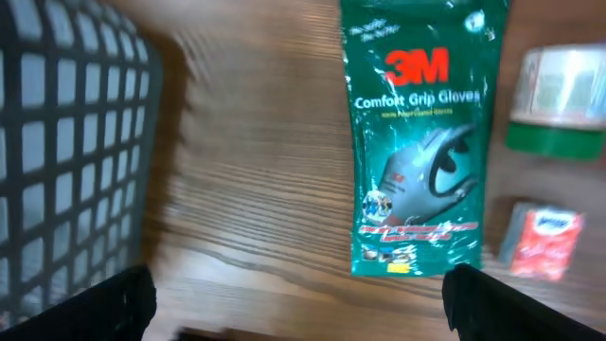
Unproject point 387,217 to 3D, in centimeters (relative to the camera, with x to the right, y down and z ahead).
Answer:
(8.5, 4.6, 30.9)

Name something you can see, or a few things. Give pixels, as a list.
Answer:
- grey mesh basket (65, 162)

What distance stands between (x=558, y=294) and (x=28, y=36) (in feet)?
1.638

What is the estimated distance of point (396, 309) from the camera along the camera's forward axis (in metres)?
0.359

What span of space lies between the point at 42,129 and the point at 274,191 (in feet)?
0.679

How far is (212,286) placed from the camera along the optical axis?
0.374 metres

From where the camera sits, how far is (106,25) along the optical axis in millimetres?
216

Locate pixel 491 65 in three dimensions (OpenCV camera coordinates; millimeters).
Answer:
(169, -95, 273)

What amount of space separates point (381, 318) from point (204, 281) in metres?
0.218

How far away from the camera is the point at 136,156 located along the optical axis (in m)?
0.286

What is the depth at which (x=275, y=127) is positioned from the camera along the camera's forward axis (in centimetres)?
31.8

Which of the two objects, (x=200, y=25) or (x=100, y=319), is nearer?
(x=100, y=319)

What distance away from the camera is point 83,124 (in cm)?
20.1

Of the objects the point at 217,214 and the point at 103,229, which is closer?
the point at 103,229

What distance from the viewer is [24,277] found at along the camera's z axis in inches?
7.19

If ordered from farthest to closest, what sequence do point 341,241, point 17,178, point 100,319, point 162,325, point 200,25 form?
point 162,325 → point 341,241 → point 200,25 → point 17,178 → point 100,319

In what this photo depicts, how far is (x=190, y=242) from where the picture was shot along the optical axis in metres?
0.362

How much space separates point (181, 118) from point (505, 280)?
0.396 m
